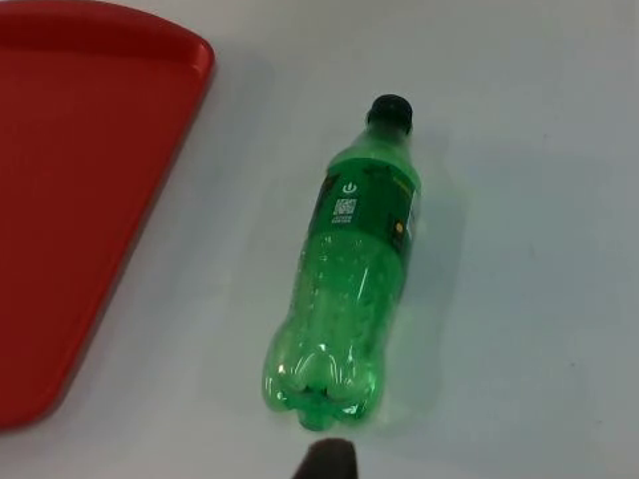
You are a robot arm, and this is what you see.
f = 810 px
versus the bottle, the red tray seen at column 88, row 90 in camera depth: farther
The bottle lies, in relation to the red tray seen at column 88, row 90, on the right side of it in the image.
In this shot, the vertical image direction of the red tray seen at column 88, row 90 with respect to the bottle is up.
